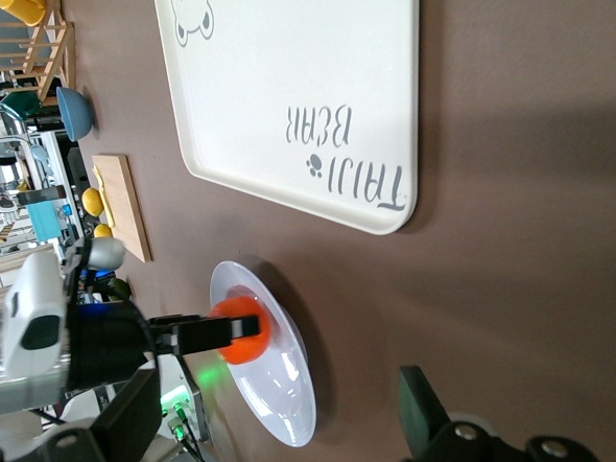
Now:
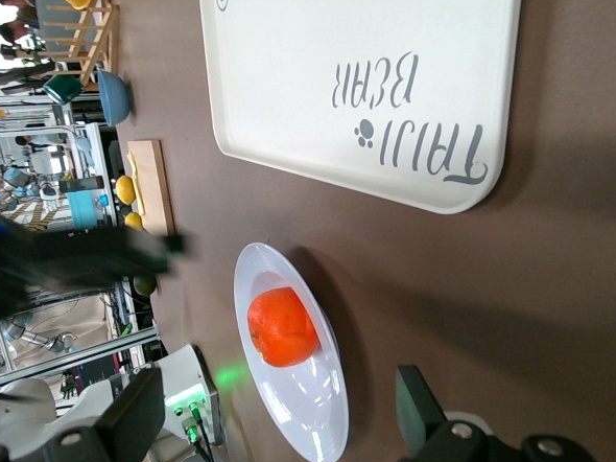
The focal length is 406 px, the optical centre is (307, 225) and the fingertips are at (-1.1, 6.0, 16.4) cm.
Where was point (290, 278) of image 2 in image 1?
[258, 291]
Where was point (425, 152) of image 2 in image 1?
[362, 183]
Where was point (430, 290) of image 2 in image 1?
[373, 296]
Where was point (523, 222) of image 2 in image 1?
[434, 240]
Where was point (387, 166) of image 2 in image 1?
[334, 193]
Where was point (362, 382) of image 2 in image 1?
[326, 374]
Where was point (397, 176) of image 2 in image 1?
[342, 201]
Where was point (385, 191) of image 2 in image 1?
[333, 214]
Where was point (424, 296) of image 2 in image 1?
[368, 302]
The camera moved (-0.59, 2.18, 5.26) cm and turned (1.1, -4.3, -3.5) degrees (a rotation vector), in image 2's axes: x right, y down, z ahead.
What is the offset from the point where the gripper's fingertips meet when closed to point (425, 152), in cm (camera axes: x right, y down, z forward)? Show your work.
Same point in image 1: (362, 183)
Lens distortion: small
Corrected for the turn = (362, 183) rotated by (-1.1, 4.3, 3.5) degrees = (396, 195)
Parallax in y = 195 - 152 = 43 px
Pixels from centre = 195 - 225 = -30 px
Depth = (focal length * move down - pixels from centre * move ahead) / parallax = (406 * 2.18 - (-30) * 5.26) / 43 = (885.08 - (-157.8)) / 43 = 1042.88 / 43 = 24.3 cm
Right of the camera = (x - centre x) * depth / focal length = (425 - 307) * 24.3 / 406 = 7.1 cm
Down from the camera = (y - centre y) * depth / focal length = (152 - 225) * 24.3 / 406 = -4.4 cm
Offset = (right, down, depth) - fingertips = (7.1, -4.4, 24.3) - (-1.1, 6.0, 16.4) = (8.2, -10.4, 7.9) cm
Would the fingertips close on that exact spot? no
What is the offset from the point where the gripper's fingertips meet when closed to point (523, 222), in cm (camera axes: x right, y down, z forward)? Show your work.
Same point in image 1: (434, 240)
Lens distortion: small
Corrected for the turn = (434, 240) rotated by (-1.1, 4.3, 3.5) degrees = (467, 257)
Parallax in x = 467 - 523 = -56 px
Pixels from centre = 467 - 307 = 160 px
Depth = (focal length * move right - pixels from centre * move ahead) / parallax = (406 * (-0.59) - 160 * 5.26) / (-56) = (-239.54 - 841.6) / (-56) = -1081.14 / (-56) = 19.3 cm
Right of the camera = (x - centre x) * depth / focal length = (523 - 307) * 19.3 / 406 = 10.3 cm
Down from the camera = (y - centre y) * depth / focal length = (222 - 225) * 19.3 / 406 = -0.1 cm
Offset = (right, down, depth) - fingertips = (10.3, -0.1, 19.3) - (-1.1, 6.0, 16.4) = (11.4, -6.1, 2.9) cm
Would the fingertips close on that exact spot? no
